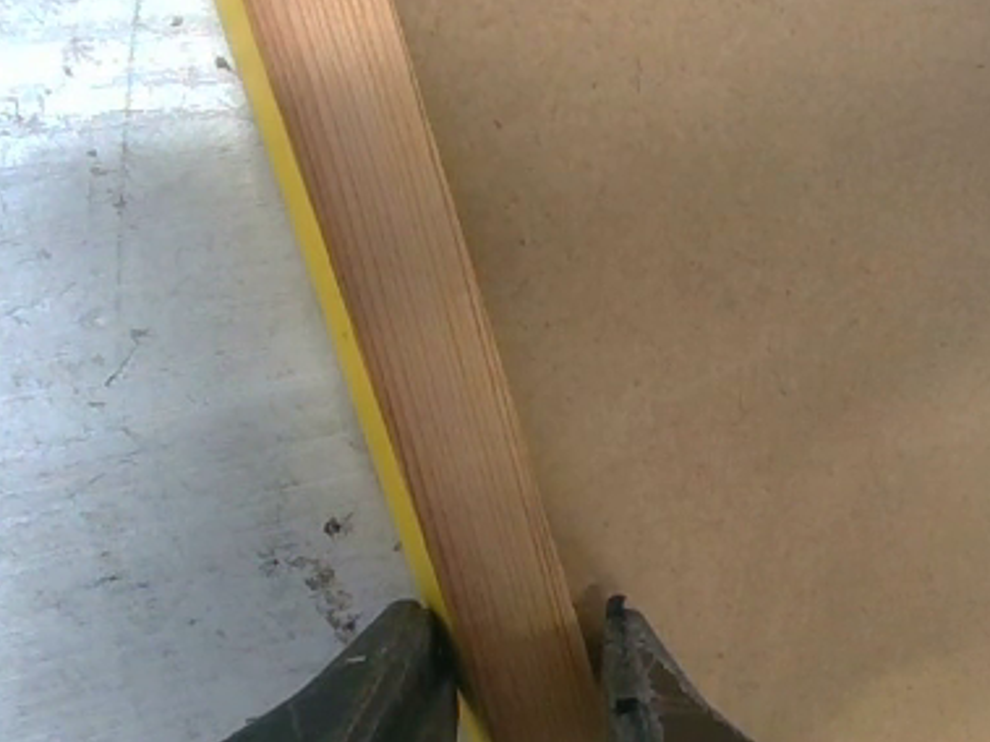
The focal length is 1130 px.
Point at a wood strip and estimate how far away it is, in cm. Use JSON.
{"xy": [471, 474], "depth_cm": 13.4}
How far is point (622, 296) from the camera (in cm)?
14.3
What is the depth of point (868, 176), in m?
0.150
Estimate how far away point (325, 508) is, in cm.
14.4
